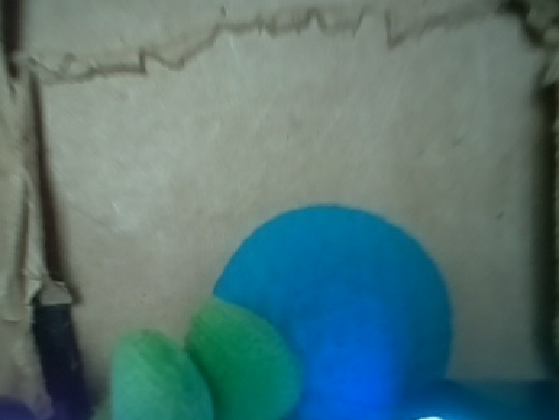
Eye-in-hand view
the blue ball at (339, 322) depth (from camera) (cm): 8.3
Distance (the spot at (372, 328), the blue ball at (339, 322)) (cm): 0.6
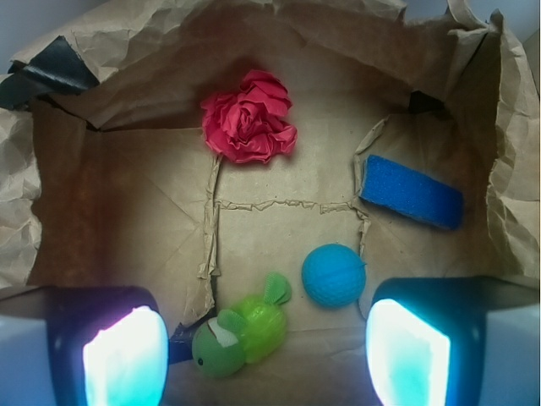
the green animal at (240, 336) depth (from camera) (cm): 16.0
Distance (the blue ball at (335, 274), the green animal at (240, 336)) (cm): 6.6
